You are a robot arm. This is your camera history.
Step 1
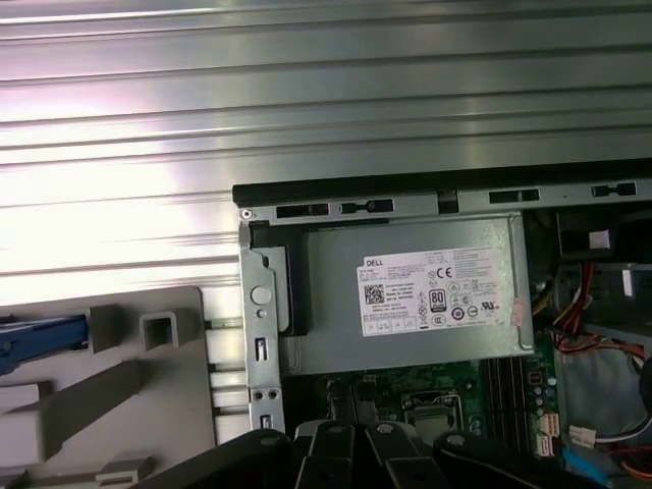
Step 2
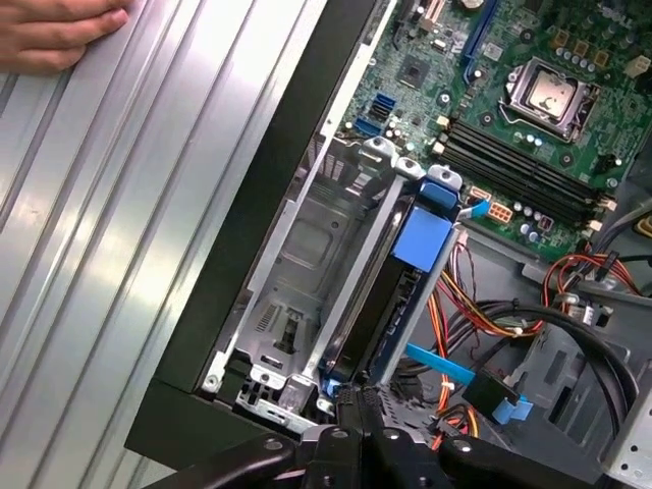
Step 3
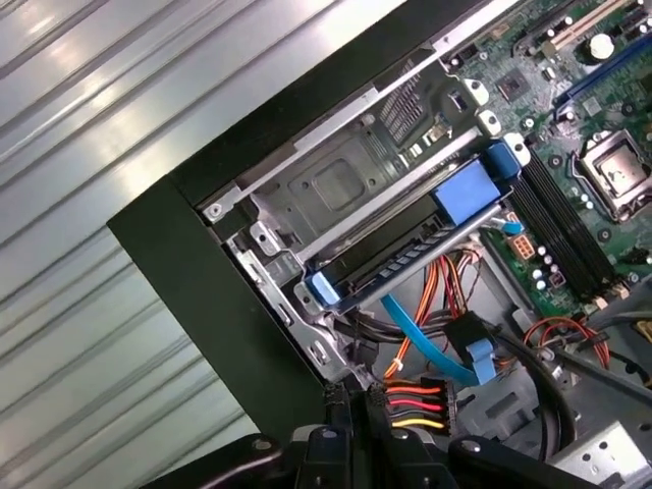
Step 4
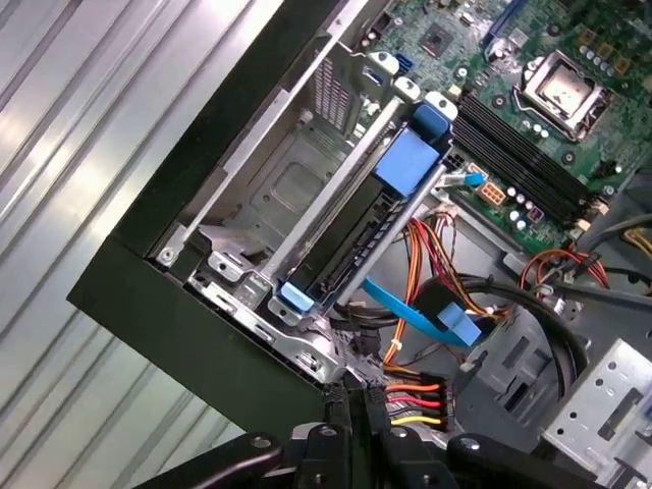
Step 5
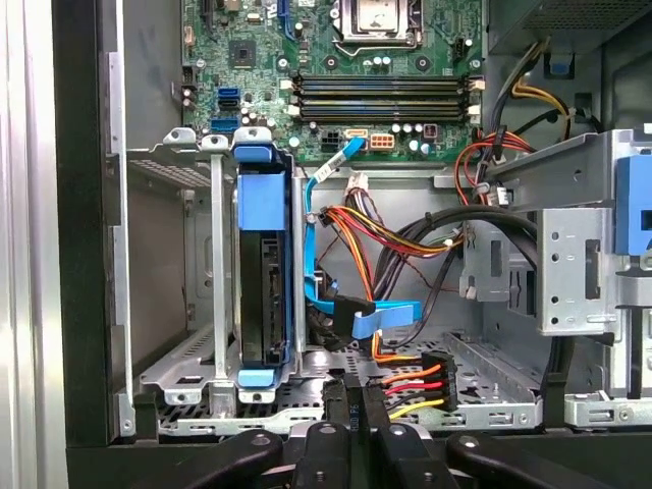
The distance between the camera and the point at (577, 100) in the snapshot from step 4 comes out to 33.1 centimetres.
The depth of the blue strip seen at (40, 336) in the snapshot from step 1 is 27.3 centimetres.
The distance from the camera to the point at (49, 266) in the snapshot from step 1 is 37.1 centimetres.
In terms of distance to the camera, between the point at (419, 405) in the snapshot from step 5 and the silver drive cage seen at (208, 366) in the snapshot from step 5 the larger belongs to the silver drive cage seen at (208, 366) in the snapshot from step 5.
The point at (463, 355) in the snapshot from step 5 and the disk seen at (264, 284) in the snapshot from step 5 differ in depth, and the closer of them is the disk seen at (264, 284) in the snapshot from step 5.
